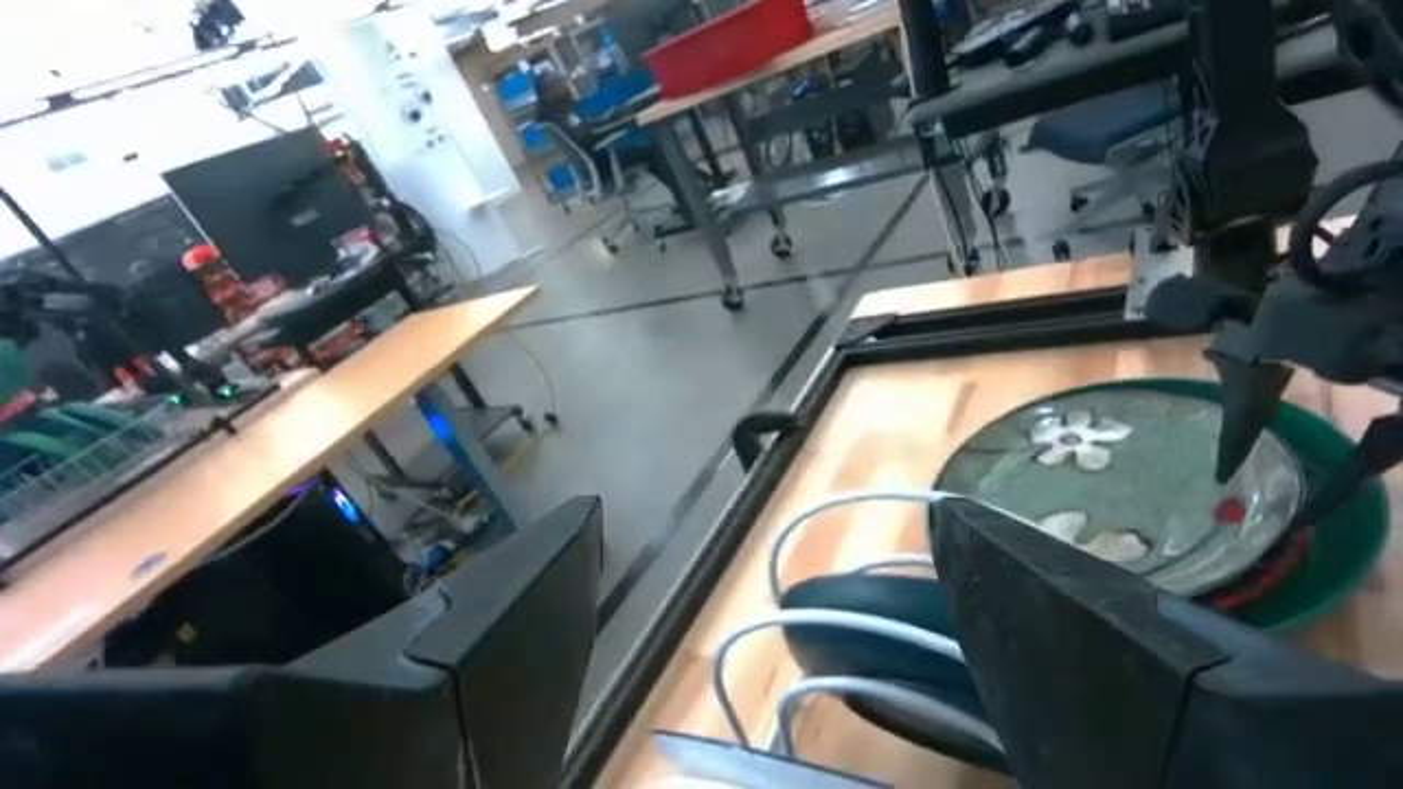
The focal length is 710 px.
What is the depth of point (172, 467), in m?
2.024
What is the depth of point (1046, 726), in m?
0.078
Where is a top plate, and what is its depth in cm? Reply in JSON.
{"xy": [1092, 461], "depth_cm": 49.4}
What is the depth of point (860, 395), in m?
0.748
